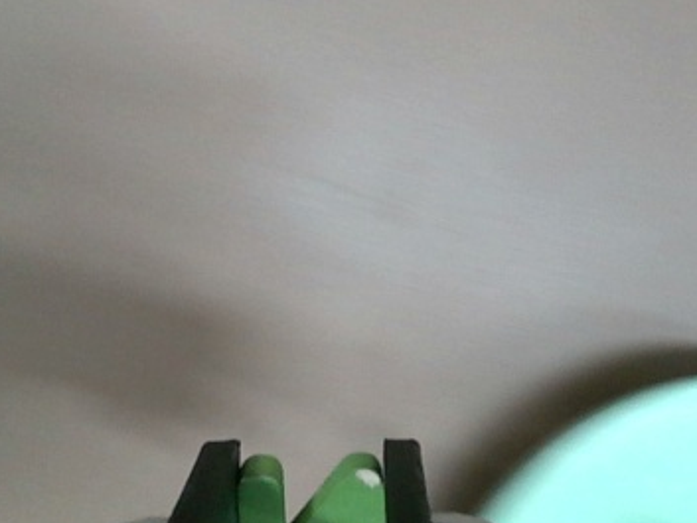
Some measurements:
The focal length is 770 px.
| the spot at 287,6 depth estimate | 22 cm |
| est. distance the spot at 275,411 to the spot at 287,6 | 12 cm |
| camera range to the spot at 638,176 | 24 cm |
| distance from camera to the spot at 275,411 | 23 cm |
| distance from camera to the spot at 433,344 | 24 cm |
